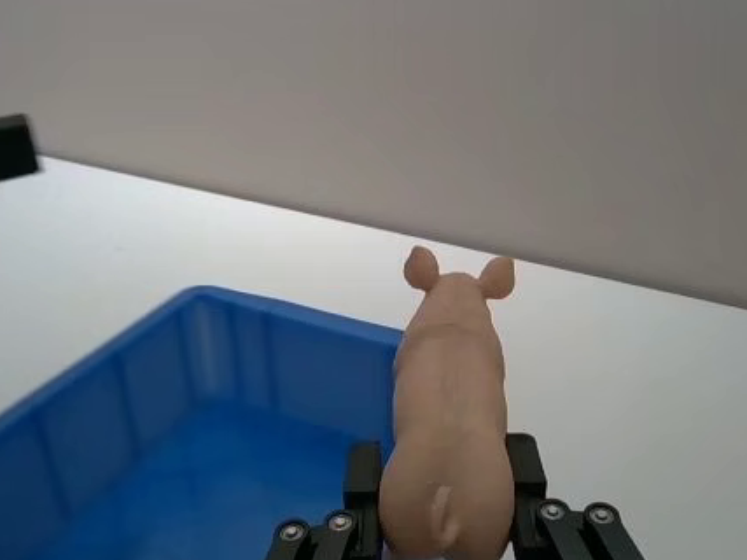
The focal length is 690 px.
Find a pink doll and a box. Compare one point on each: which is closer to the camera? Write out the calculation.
Pink doll: pixel (452, 426), depth ≈ 15.2 cm
Box: pixel (130, 373), depth ≈ 34.0 cm
Compare the depths: 15.2 < 34.0
Closer to the camera: pink doll
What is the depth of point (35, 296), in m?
0.508
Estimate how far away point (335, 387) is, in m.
0.371
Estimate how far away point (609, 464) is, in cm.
37.4
